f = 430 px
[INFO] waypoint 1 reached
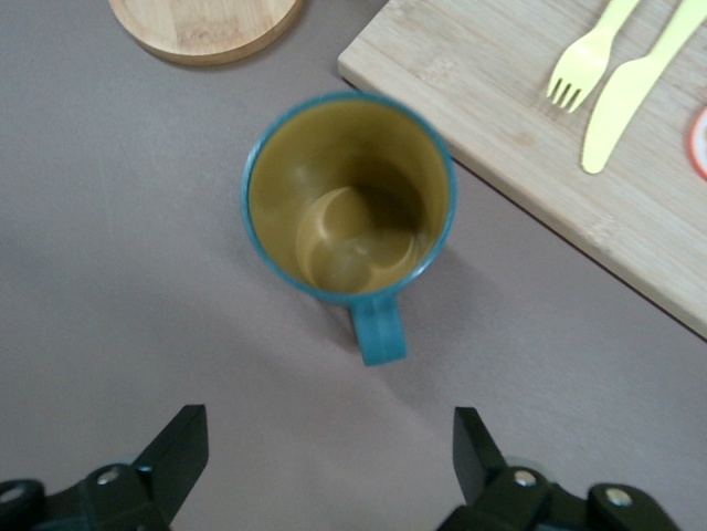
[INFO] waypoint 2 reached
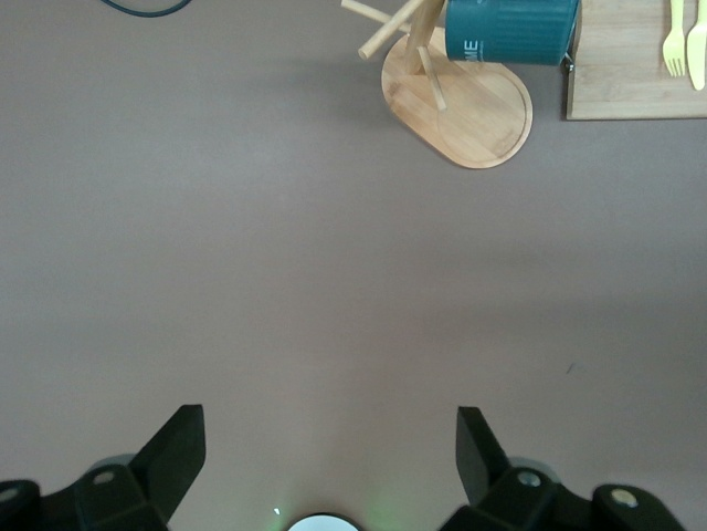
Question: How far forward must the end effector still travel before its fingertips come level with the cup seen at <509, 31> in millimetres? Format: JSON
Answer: {"estimate_mm": 208}

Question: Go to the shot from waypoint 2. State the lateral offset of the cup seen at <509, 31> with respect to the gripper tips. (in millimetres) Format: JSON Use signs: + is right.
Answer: {"right_mm": 136}

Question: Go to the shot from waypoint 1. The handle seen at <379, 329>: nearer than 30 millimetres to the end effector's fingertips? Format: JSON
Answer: {"estimate": false}

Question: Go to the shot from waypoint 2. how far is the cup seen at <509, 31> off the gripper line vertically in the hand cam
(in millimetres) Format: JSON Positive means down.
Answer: {"down_mm": -242}

